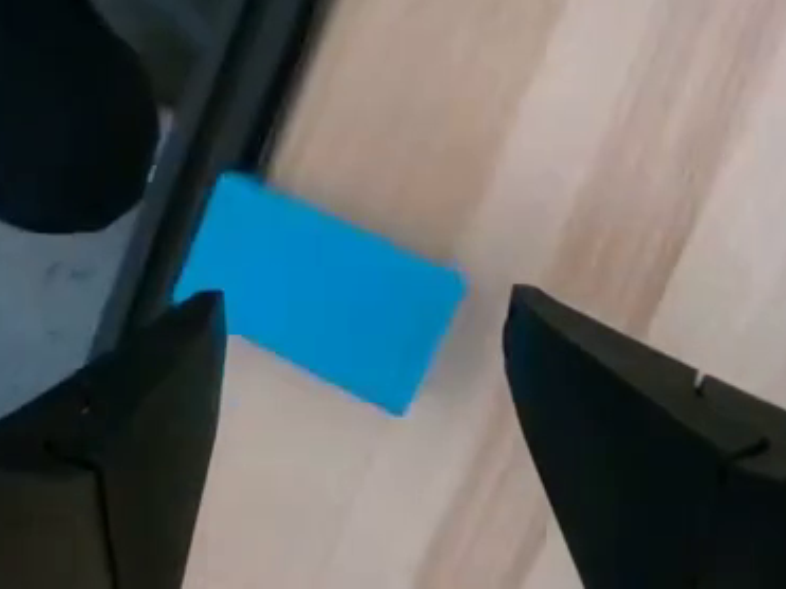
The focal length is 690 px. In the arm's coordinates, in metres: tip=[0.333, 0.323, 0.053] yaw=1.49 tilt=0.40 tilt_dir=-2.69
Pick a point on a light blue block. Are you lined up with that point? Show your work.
Light blue block: at (340, 301)
Spot straight below the gripper: (397, 281)
Gap right in the picture ≈ -0.014 m
Gap up in the picture ≈ -0.005 m
Picture right, in the arm's axes = (cos(yaw), sin(yaw)) = (cos(1.49), sin(1.49)) = (0.081, 0.997)
Picture up, in the arm's axes = (-sin(yaw), cos(yaw)) = (-0.997, 0.081)
Move = gap right × picture right + gap up × picture up = -0.014 × (0.081, 0.997) + (-0.005) × (-0.997, 0.081) = (0.004, -0.014) m
Target = tip + move = (0.333, 0.323) + (0.004, -0.014) = (0.337, 0.309) m
Length of the move = √(0.004² + (-0.014)²) = 0.015 m
Lined up (within 0.02 m)? 0.015 < 0.02, so yes
